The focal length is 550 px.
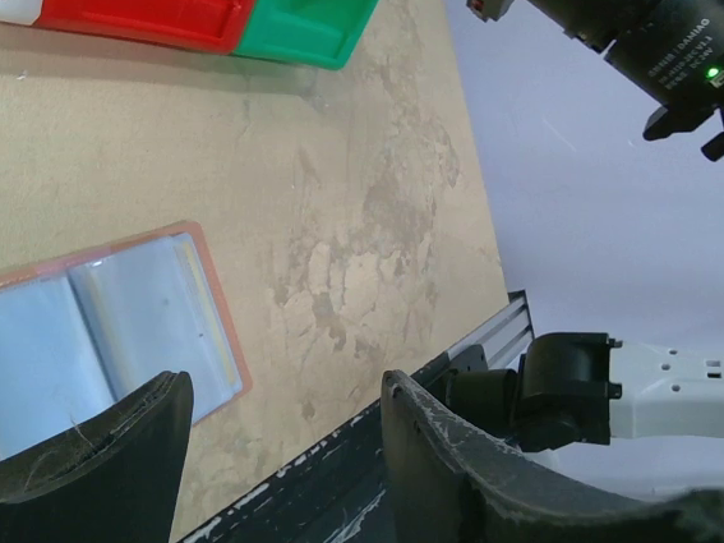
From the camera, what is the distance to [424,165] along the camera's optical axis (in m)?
0.589

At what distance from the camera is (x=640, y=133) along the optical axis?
655mm

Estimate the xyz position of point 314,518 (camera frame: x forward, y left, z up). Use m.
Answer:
(0.351, 0.031, -0.161)

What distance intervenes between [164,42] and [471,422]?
0.377 m

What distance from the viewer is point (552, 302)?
2.436 feet

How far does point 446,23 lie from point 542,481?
0.729m

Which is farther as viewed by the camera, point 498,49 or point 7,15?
point 498,49

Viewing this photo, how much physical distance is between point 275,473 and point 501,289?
1.533 ft

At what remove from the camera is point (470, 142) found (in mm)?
714

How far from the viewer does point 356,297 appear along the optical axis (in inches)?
17.27

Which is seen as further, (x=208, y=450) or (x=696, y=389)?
(x=696, y=389)

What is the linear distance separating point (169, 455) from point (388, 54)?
0.518 metres

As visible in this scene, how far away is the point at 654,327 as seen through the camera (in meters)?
0.686

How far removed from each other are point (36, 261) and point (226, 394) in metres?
0.127

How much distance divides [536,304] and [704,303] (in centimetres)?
18.5

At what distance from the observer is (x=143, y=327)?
26.3 centimetres

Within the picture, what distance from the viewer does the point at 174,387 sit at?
0.121 metres

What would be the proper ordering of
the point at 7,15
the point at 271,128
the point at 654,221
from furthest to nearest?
1. the point at 654,221
2. the point at 271,128
3. the point at 7,15

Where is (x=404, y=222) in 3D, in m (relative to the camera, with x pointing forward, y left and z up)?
(0.527, -0.038, 0.045)

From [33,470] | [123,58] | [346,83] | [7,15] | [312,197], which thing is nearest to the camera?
[33,470]

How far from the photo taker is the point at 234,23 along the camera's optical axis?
11.93 inches

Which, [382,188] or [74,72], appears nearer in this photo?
[74,72]

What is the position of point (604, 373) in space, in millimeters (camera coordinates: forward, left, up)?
(433, -184, -78)
